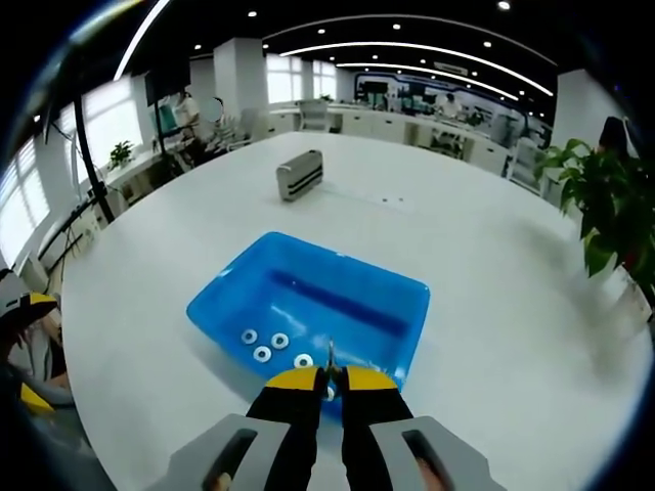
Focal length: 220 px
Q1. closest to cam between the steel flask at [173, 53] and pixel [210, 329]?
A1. No steel flask in this image.

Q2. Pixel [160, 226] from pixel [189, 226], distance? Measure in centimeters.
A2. 9.5

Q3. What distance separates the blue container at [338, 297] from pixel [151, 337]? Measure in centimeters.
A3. 22.1

